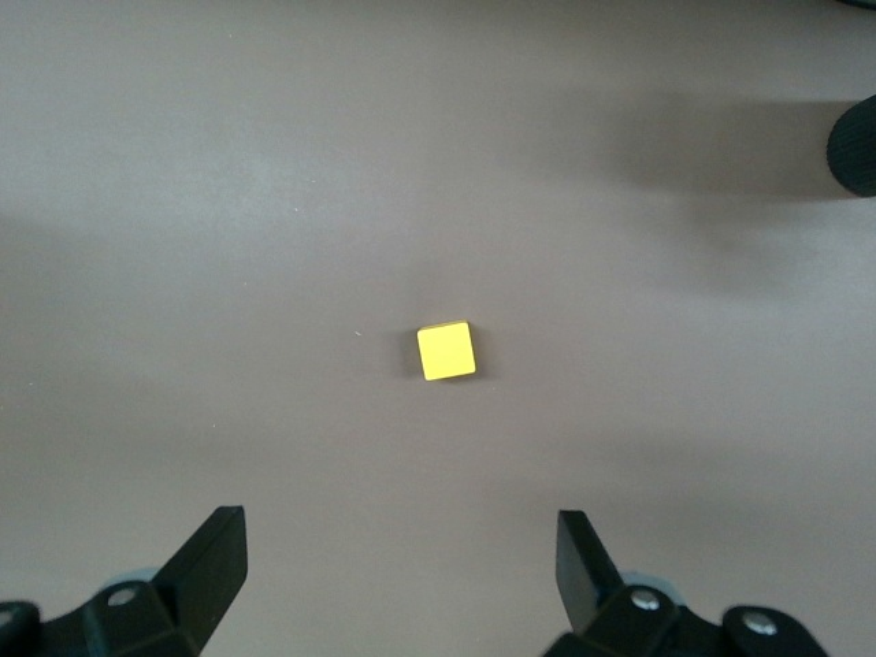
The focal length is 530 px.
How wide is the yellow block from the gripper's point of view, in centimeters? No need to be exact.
Around 5 cm
